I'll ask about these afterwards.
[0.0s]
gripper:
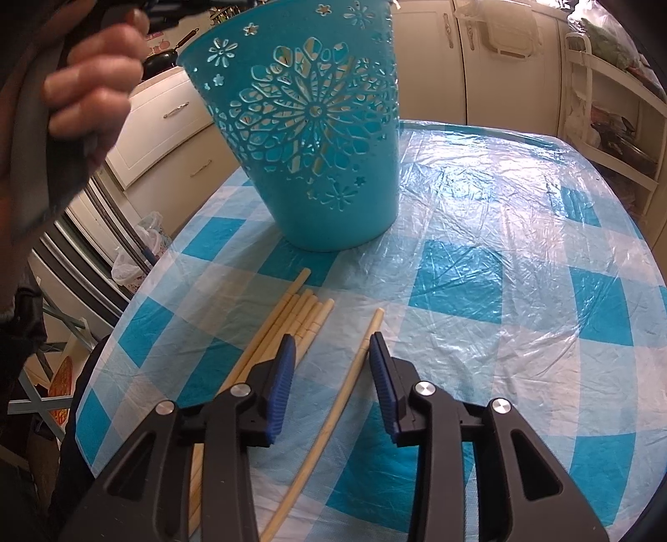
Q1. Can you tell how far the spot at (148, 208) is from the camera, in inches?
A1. 33.5 inches

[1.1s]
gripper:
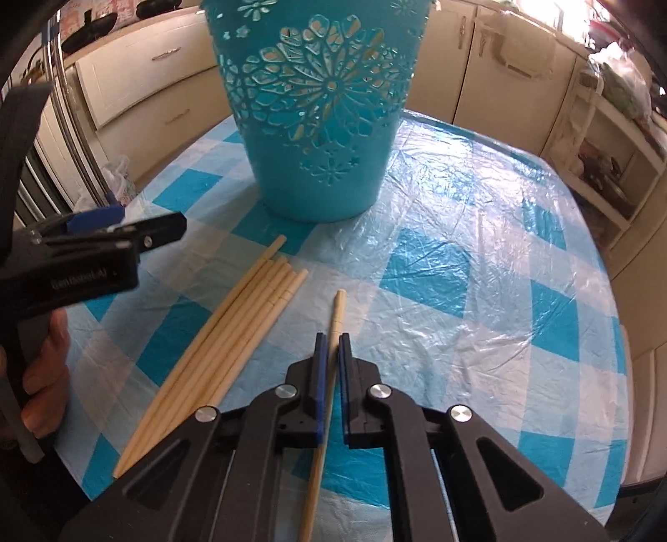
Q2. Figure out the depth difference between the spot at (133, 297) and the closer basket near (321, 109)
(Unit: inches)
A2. 1.5 inches

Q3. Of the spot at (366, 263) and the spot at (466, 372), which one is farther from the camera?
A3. the spot at (366, 263)

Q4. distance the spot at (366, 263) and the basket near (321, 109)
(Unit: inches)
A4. 3.7 inches

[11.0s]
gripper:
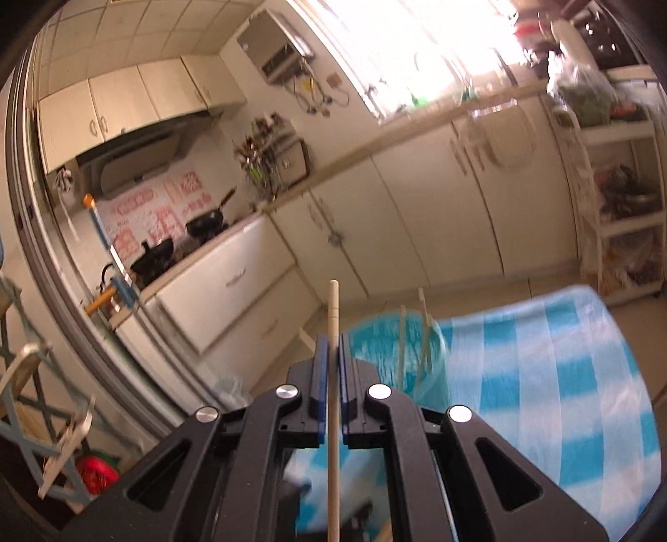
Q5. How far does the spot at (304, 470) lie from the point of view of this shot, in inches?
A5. 11.6 inches

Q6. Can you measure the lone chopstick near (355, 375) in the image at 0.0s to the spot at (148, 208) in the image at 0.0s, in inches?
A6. 44.9 inches

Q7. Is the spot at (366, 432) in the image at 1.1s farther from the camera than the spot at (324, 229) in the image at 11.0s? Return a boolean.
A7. false

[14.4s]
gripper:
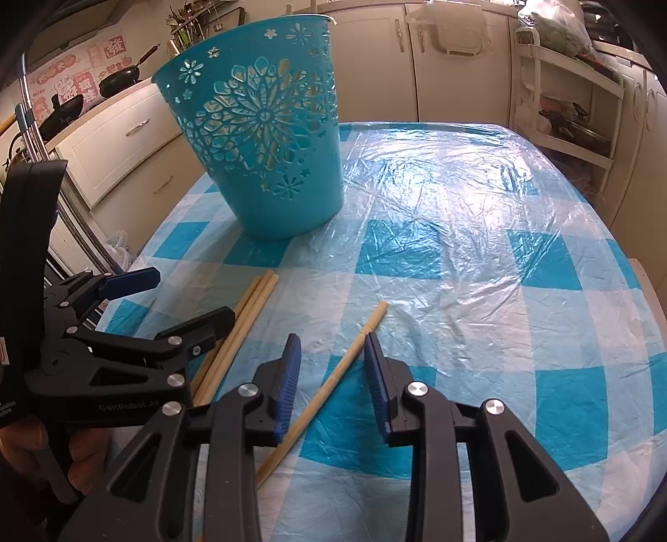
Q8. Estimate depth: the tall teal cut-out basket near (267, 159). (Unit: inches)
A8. 5.6 inches

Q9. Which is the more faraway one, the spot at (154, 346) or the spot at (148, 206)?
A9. the spot at (148, 206)

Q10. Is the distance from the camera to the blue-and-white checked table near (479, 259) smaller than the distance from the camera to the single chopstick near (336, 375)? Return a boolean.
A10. false

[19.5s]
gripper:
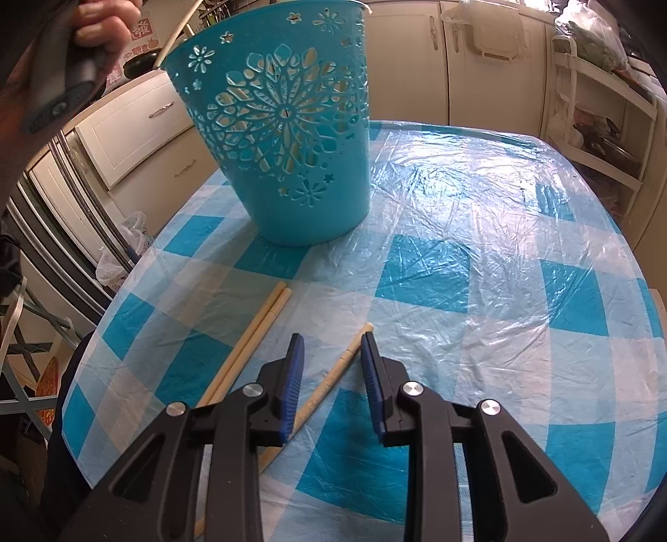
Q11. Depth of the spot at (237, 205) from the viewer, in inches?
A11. 9.6 inches

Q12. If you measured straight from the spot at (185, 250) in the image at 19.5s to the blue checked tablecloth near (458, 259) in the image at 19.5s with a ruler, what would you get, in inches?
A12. 9.2 inches

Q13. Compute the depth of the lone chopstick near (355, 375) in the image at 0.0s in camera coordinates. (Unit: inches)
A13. 4.7 inches

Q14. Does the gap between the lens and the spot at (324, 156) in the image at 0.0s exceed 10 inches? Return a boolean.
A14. false

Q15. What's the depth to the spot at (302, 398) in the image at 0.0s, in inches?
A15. 4.6 inches

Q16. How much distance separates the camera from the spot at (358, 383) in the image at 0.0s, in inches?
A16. 4.6 inches

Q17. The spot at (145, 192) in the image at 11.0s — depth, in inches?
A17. 52.3 inches

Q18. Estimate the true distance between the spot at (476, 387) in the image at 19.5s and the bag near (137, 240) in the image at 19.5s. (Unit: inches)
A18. 33.6 inches

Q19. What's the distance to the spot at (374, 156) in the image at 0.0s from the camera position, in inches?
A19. 5.1 inches

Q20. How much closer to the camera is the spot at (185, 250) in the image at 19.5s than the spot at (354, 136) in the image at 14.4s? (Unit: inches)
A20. 3.6 inches

